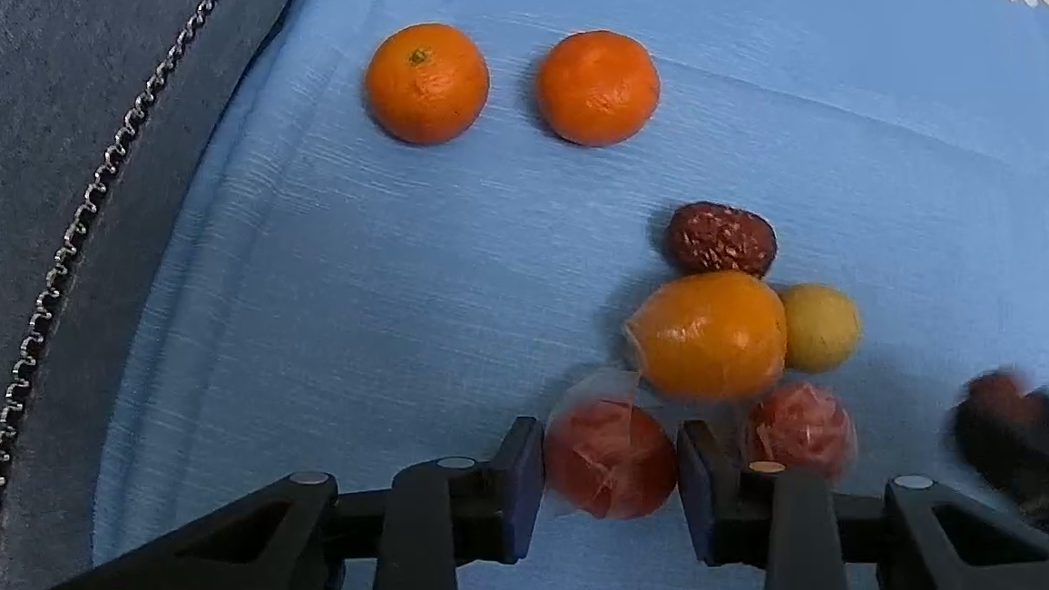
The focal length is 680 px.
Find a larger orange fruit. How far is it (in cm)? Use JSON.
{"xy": [712, 335], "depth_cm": 17.1}
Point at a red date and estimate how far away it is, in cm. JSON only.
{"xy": [720, 239], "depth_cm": 19.5}
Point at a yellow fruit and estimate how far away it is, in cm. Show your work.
Position in the image: (820, 327)
Endpoints: (818, 284), (826, 372)
Size in pixels = sqrt((826 - 818)^2 + (372 - 284)^2) = 88 px
Real size ≈ 2.6 cm
Depth = focal length * real size / size in pixels = 680 * 2.6 / 88 = 20.1 cm
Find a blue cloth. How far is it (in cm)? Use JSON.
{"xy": [906, 172], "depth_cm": 23.8}
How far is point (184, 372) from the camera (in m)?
0.164
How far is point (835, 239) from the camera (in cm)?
22.2
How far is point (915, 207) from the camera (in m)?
0.233
